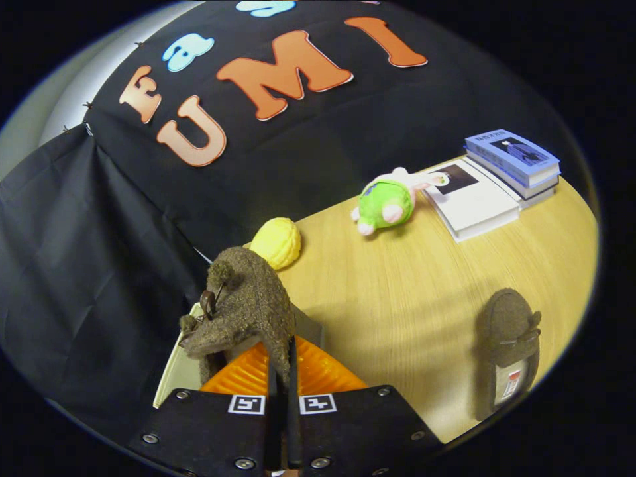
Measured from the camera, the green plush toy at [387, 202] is 41.0 centimetres away.
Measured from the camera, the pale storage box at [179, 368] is 23.8 centimetres away.
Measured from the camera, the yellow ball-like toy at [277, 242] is 55.8 centimetres away.
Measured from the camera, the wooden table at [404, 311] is 31.9 centimetres away.
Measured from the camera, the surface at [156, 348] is 63.3 centimetres away.
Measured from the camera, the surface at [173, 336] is 74.3 centimetres away.
